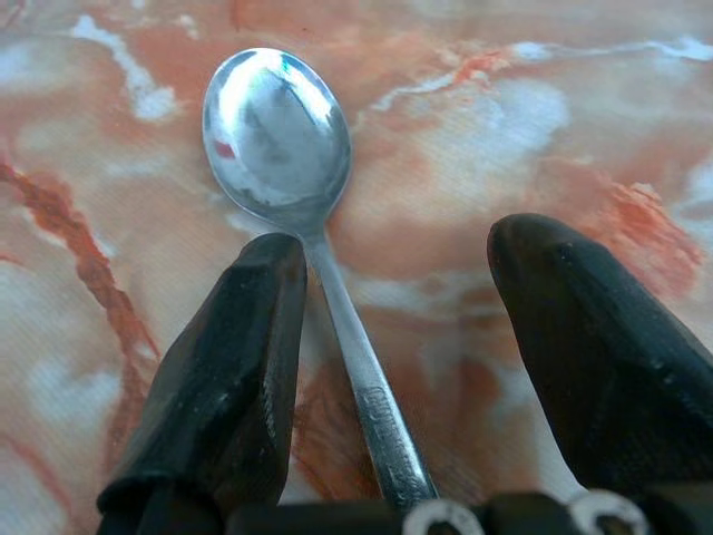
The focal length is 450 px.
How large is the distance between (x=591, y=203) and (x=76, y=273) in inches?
5.58

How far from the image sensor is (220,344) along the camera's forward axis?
2.38 inches

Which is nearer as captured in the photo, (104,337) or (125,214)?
(104,337)

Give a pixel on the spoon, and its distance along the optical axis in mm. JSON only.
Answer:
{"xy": [279, 123], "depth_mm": 121}

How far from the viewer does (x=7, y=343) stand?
0.352 ft

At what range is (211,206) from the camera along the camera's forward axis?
0.13 metres

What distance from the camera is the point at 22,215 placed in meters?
0.13

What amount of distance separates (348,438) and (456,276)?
0.05m

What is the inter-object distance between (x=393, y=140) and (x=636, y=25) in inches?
4.55

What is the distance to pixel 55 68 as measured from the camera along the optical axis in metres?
0.17

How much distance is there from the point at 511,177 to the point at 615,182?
0.03 m

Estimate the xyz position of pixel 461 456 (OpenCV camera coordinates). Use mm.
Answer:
(21, 39, 89)

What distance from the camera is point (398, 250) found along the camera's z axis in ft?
0.39

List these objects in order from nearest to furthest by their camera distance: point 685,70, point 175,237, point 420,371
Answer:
1. point 420,371
2. point 175,237
3. point 685,70

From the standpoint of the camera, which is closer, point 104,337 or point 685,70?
point 104,337

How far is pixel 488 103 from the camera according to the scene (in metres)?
0.15

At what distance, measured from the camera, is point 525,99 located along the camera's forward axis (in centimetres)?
15.0

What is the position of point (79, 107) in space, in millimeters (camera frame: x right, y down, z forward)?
(-97, -55, 156)
